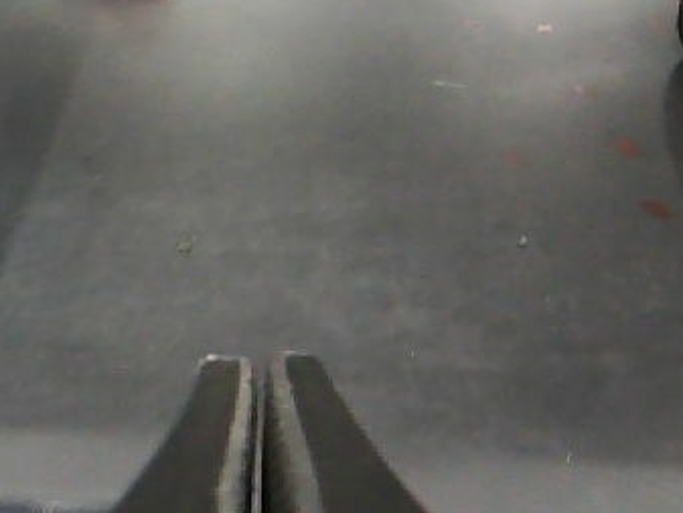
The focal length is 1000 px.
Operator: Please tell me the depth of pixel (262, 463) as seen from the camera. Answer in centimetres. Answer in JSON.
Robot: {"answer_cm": 10.9}
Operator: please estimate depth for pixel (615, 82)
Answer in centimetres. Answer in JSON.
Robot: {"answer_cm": 62.8}
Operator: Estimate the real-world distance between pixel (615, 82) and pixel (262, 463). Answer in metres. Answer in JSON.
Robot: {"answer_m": 0.563}
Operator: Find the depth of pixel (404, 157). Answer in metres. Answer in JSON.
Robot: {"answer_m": 0.553}
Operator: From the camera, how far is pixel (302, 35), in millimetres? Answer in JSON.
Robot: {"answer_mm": 654}
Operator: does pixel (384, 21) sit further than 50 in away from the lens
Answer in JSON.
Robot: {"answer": false}
